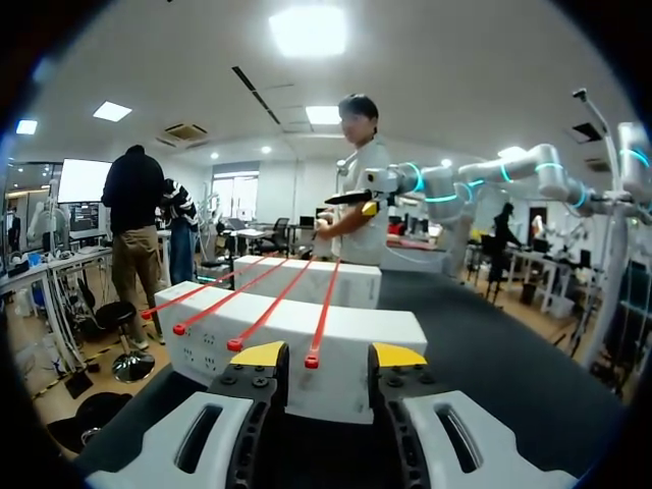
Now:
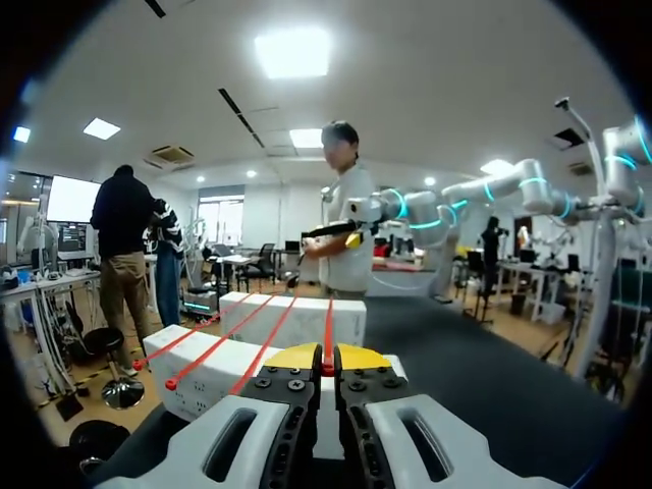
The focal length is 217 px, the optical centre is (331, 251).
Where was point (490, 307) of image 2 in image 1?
[501, 293]
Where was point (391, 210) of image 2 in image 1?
[408, 182]
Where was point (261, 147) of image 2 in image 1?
[276, 123]
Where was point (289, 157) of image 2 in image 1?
[305, 133]
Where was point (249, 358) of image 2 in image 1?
[262, 308]
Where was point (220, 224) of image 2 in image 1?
[234, 200]
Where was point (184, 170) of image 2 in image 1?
[198, 147]
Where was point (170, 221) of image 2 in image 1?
[182, 197]
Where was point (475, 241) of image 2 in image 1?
[489, 227]
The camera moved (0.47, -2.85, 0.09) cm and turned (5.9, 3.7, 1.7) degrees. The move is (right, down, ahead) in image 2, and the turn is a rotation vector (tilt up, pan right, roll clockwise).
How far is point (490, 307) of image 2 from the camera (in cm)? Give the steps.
In image 1: (501, 293)
Lens distortion: too large to triangulate
Depth by eye ≈ 292.6 cm
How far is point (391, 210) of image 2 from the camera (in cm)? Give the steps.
In image 1: (408, 182)
Lens distortion: too large to triangulate
Depth by eye ≈ 63.4 cm
